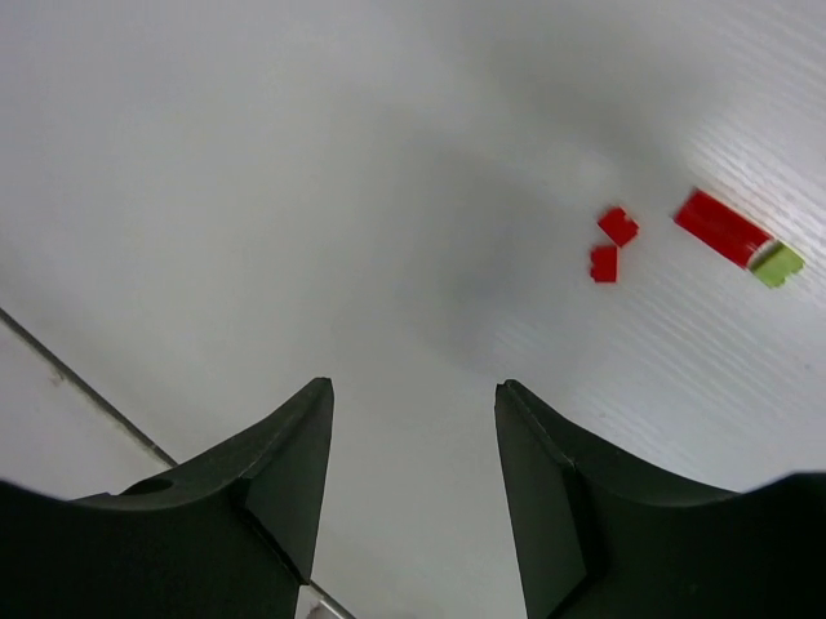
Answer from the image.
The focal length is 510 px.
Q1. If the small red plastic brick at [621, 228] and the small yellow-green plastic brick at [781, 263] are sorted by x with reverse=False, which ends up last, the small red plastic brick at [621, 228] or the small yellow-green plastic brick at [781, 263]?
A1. The small yellow-green plastic brick.

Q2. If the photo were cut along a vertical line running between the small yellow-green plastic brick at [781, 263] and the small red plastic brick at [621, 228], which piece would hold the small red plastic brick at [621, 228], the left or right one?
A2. Left.

